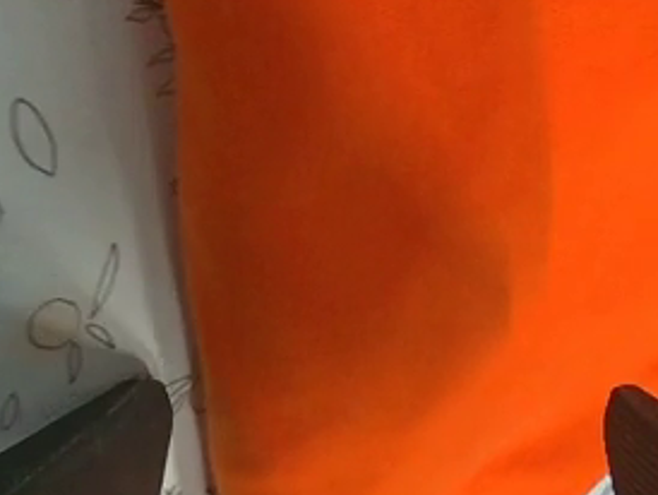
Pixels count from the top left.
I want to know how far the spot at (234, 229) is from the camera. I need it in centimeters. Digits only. 13.3
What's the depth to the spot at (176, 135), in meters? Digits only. 0.132
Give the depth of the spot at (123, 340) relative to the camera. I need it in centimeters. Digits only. 14.4
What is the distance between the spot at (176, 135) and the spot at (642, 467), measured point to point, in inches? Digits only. 3.1
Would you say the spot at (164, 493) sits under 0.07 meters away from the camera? no
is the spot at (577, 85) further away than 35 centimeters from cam no
